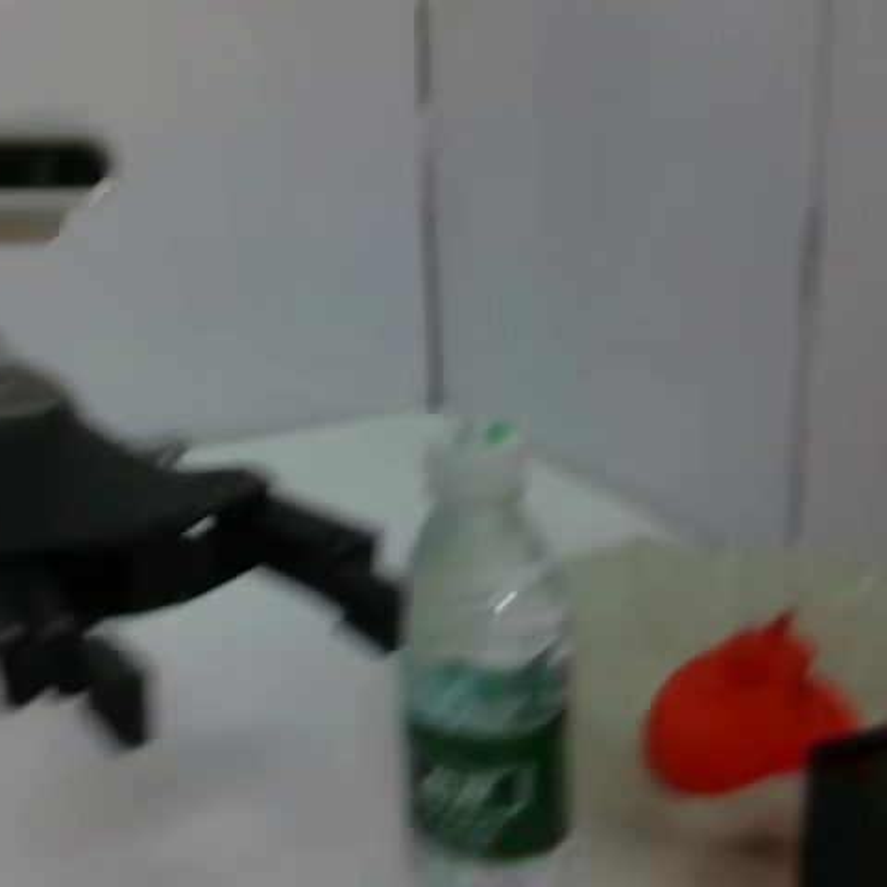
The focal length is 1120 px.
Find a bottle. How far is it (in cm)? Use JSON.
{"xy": [486, 690], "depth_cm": 36.7}
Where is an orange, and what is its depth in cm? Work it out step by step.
Location: (738, 712)
Edges: (653, 773), (810, 672)
Size in pixels = √((810 - 653)² + (773 - 672)²) = 187 px
Actual size ≈ 7.1 cm
Depth = focal length × actual size / size in pixels = 1120 × 7.1 / 187 = 42.5 cm
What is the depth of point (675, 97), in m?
0.653
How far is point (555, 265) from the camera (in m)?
0.793
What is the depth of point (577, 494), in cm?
78.3
